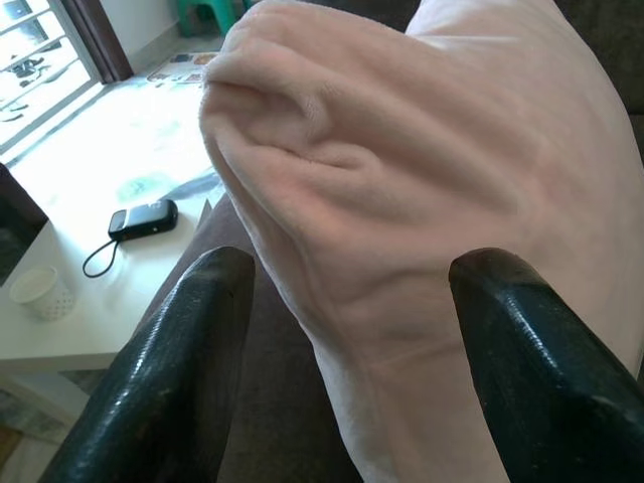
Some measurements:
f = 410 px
Query: distance camera pixel (430, 224)
Result: Approximately 12.3 cm.
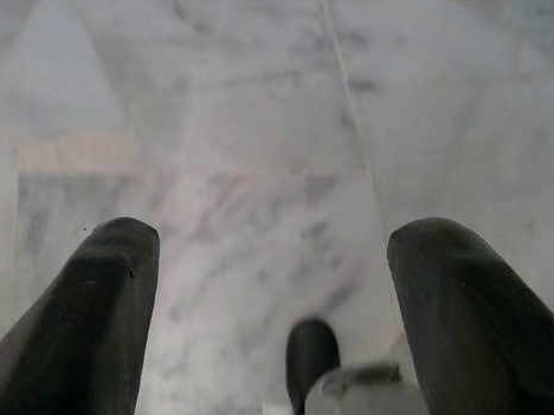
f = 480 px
Query: distance camera pixel (172, 364)
Result: Approximately 62.8 cm.
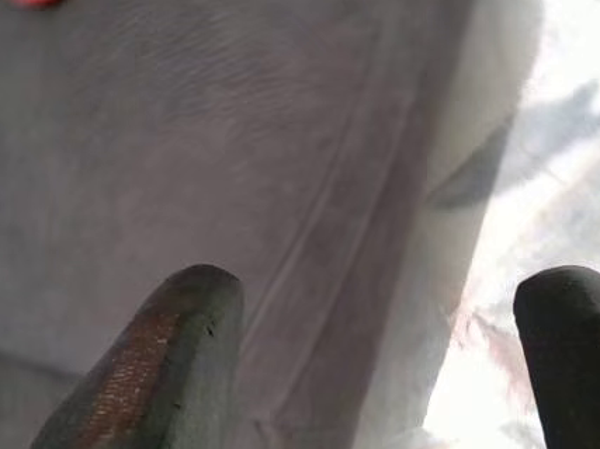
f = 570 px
Query: distance camera pixel (285, 201)
Result: Approximately 32.5 cm.
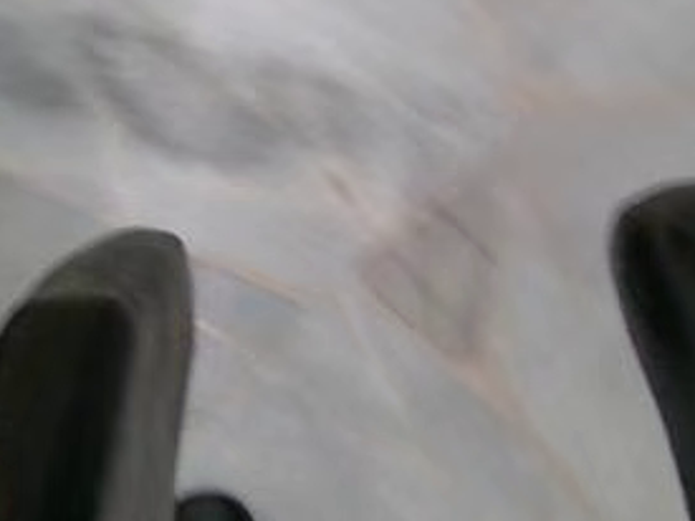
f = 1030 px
Query: distance camera pixel (458, 357)
Result: Approximately 65.3 cm.
